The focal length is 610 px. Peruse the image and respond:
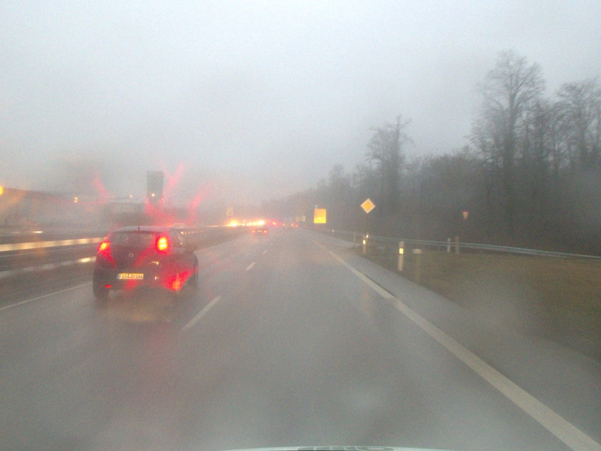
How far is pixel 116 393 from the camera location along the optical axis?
18.7 ft

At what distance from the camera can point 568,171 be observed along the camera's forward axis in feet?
33.2

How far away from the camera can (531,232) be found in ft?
34.1

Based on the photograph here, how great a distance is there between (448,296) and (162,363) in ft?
27.3

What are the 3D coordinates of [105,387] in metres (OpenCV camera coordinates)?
(-1.85, 1.46, 5.81)

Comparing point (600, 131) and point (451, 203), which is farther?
point (451, 203)

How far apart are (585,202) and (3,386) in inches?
422

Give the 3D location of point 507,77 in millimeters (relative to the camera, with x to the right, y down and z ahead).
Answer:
(3604, -2453, 10475)

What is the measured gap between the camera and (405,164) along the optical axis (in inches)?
1286

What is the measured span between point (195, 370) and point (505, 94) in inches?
275

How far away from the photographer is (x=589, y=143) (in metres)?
10.0

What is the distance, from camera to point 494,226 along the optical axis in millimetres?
10488

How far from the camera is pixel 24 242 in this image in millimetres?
14522

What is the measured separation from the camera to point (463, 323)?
32.0 feet

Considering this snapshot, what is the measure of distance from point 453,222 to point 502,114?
105 ft

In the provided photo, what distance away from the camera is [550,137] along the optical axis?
10316mm

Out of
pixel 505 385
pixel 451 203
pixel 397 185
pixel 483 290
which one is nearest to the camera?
pixel 505 385

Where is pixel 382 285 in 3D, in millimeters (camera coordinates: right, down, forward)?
(4472, 3115, 32959)

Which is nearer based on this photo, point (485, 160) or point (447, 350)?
point (447, 350)

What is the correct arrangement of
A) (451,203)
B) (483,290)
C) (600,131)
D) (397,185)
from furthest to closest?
(451,203) → (397,185) → (483,290) → (600,131)

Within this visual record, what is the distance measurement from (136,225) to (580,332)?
24.0 ft

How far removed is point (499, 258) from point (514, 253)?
25cm
